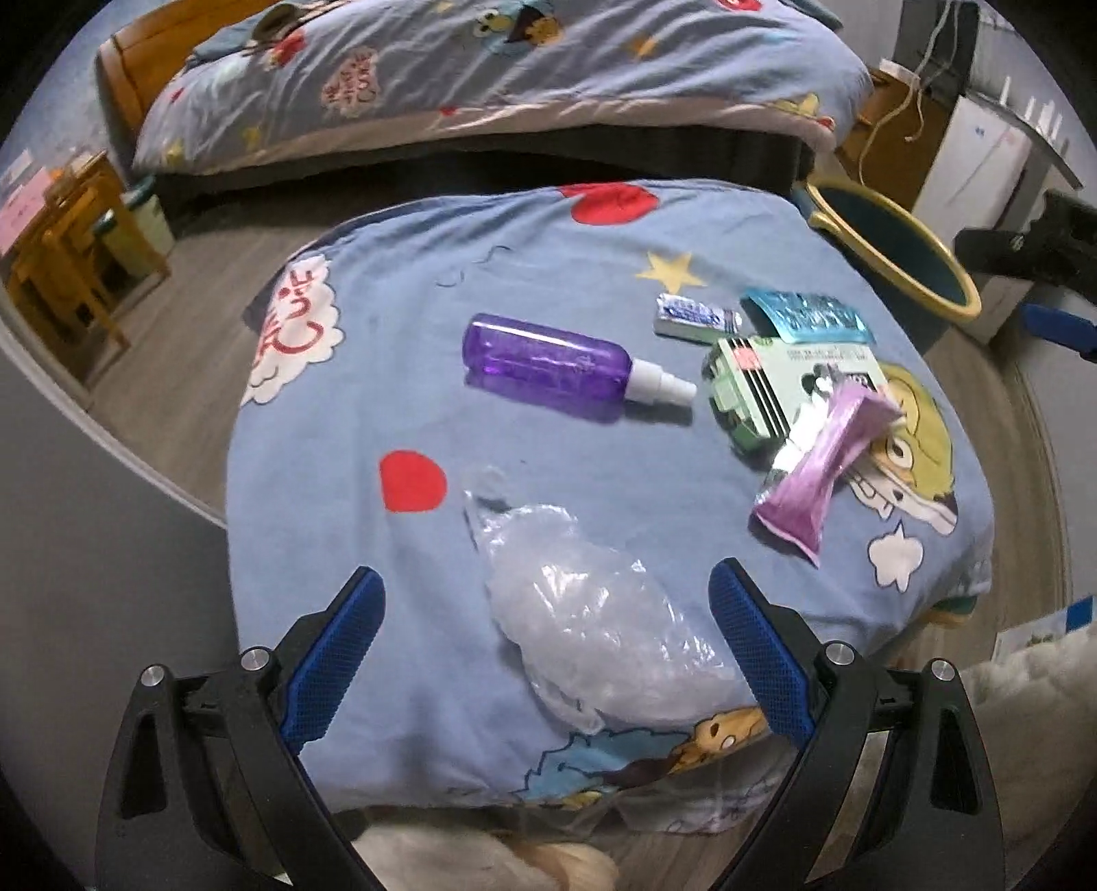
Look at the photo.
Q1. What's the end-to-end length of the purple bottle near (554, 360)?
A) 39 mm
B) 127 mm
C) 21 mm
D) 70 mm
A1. B

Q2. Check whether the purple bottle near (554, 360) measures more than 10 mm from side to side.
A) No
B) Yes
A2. B

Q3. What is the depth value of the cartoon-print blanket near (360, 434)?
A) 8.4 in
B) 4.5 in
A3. A

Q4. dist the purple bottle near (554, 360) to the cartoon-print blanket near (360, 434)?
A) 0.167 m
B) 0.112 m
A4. B

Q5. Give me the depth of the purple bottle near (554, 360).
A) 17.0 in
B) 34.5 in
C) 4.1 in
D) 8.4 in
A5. D

